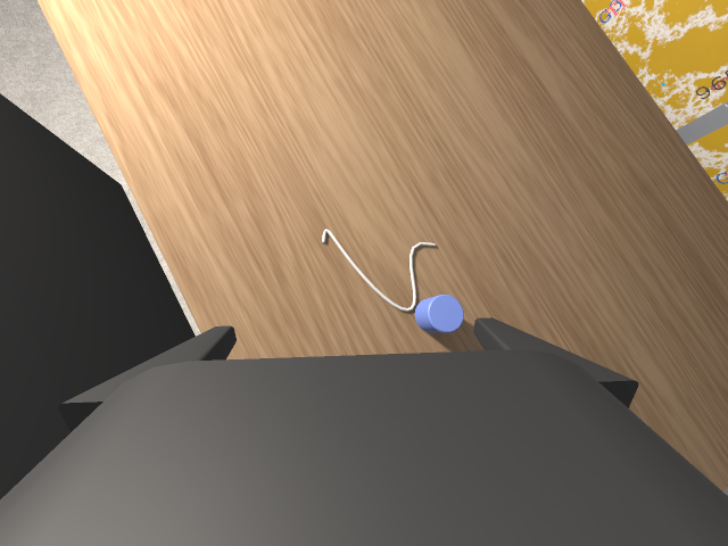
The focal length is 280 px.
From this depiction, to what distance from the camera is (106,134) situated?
0.339 metres

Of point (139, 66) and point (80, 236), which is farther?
point (80, 236)

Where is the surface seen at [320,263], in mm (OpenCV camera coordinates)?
(-56, -12, 352)

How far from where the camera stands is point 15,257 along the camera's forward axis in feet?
1.599

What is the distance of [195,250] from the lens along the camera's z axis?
33.0 cm

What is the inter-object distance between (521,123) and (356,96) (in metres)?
0.275

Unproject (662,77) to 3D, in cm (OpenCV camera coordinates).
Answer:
(54.1, -35.3, 50.2)

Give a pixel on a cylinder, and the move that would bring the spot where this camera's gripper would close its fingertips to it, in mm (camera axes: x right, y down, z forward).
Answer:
(439, 314), offset (90, 22, 192)

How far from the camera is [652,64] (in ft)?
1.658

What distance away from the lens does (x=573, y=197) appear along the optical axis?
44.4 centimetres

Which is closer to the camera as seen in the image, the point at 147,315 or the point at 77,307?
the point at 77,307

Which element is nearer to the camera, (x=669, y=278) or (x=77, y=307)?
(x=669, y=278)

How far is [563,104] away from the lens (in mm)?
482

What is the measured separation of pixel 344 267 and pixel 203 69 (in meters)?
0.334

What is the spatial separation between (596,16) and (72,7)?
2.844ft

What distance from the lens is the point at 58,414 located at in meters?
0.421

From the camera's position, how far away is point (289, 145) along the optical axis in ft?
1.240

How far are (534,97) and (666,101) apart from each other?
0.888 ft
